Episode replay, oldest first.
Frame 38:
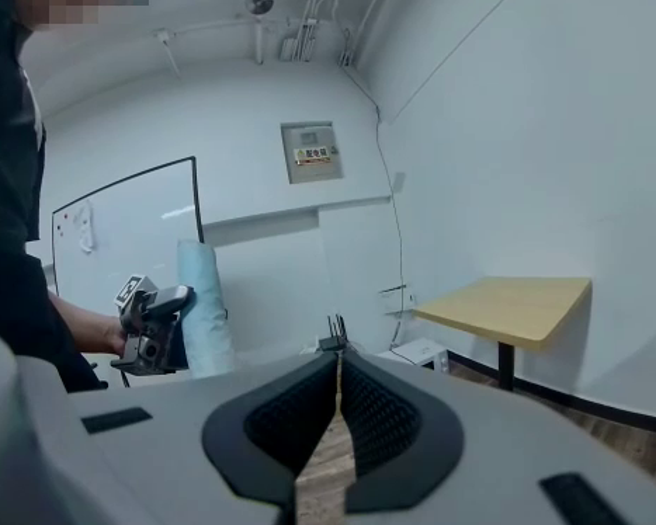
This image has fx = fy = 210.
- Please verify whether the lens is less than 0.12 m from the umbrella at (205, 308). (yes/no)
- No.
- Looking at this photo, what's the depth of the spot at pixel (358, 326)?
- 1.72 m.
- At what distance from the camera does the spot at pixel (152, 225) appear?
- 0.96 m.
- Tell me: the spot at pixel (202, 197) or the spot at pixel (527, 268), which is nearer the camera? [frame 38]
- The spot at pixel (527, 268).
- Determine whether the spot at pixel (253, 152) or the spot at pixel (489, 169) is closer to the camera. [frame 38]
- The spot at pixel (489, 169).
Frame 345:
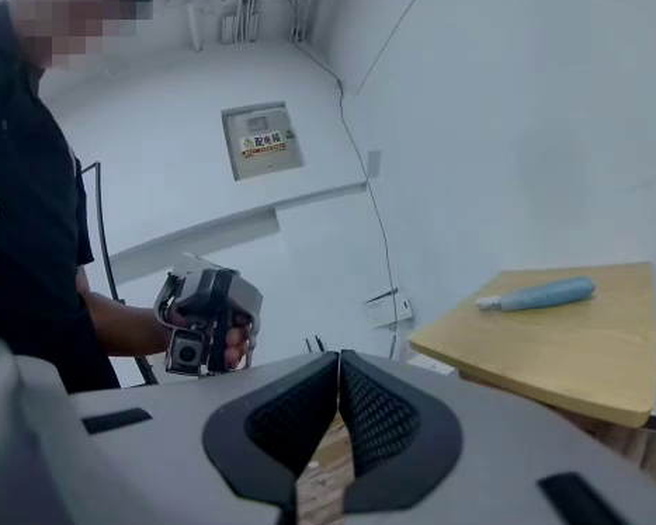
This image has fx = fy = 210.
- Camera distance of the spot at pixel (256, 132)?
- 1.29 m.
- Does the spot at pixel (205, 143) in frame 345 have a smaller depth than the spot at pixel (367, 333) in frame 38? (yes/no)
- Yes.
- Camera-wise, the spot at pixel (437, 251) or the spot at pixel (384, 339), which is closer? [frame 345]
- The spot at pixel (437, 251).
